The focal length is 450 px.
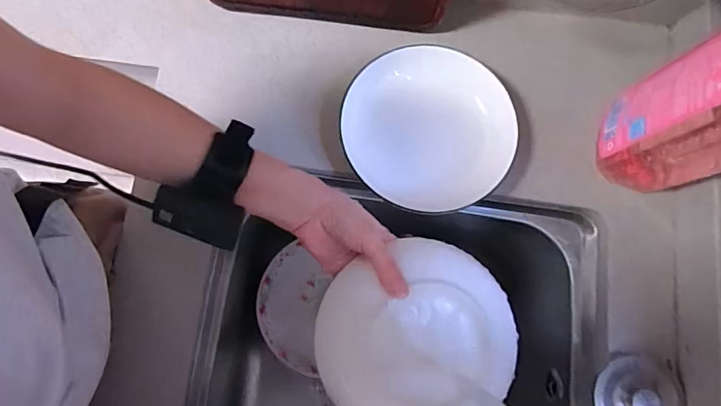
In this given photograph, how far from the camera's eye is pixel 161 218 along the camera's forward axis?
335 mm

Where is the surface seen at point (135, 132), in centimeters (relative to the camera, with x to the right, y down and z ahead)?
(-16.9, -5.3, 31.8)

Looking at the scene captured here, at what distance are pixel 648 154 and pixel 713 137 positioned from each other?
0.06 m

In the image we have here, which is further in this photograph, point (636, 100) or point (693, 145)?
point (636, 100)

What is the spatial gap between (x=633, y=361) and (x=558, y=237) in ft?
0.46

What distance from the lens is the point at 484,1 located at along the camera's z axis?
55.7 centimetres

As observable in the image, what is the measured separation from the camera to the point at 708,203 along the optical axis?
1.617ft

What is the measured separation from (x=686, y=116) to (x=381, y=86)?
0.860ft

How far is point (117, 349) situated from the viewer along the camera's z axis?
44.1 centimetres

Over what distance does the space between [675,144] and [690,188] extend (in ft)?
0.37

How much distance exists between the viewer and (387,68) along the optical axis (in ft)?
1.61

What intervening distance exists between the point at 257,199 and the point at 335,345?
0.478ft

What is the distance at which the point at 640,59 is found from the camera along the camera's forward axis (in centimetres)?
55.3

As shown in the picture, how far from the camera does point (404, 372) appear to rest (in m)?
0.38

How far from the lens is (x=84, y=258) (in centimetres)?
37.0

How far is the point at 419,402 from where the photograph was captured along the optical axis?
37.7 cm

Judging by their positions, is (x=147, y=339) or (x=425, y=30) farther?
(x=425, y=30)

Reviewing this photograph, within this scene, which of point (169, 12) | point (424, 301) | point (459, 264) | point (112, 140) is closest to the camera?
point (112, 140)

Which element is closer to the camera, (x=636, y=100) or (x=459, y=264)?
(x=459, y=264)

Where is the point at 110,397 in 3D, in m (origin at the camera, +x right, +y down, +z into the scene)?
(-0.249, 0.193, 0.419)

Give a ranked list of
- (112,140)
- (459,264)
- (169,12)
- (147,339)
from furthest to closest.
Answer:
(169,12) → (147,339) → (459,264) → (112,140)

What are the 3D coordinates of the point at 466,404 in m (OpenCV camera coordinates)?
(0.083, 0.164, 0.384)

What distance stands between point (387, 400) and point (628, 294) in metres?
0.29
